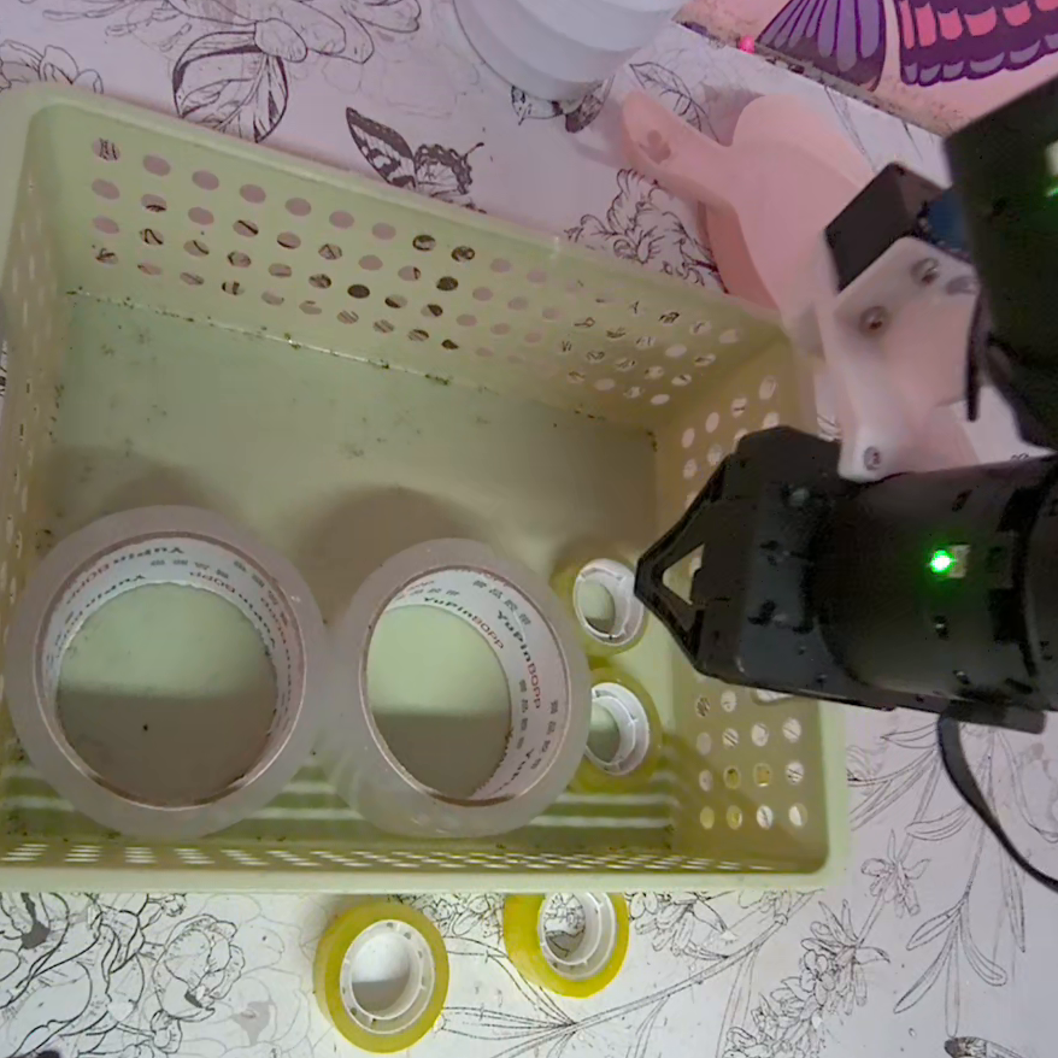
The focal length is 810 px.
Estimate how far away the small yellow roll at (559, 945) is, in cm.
33.2
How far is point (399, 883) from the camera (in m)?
0.226
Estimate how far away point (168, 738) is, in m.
0.288
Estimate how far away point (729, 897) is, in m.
0.365
